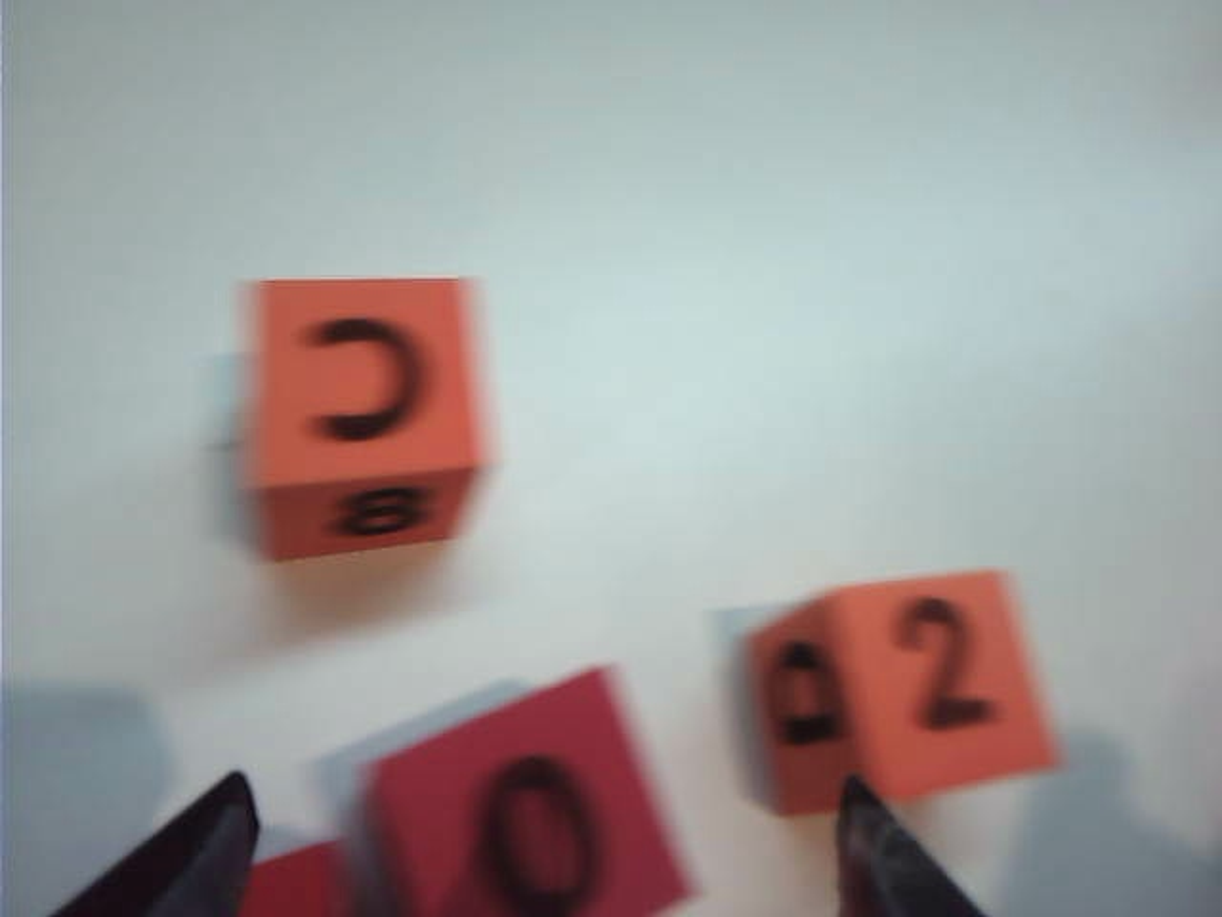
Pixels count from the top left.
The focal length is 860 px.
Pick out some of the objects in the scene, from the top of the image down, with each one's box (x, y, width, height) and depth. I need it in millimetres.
1. orange cube: [246, 279, 239, 281], 187 mm
2. orange cube: [750, 571, 308, 241], 202 mm

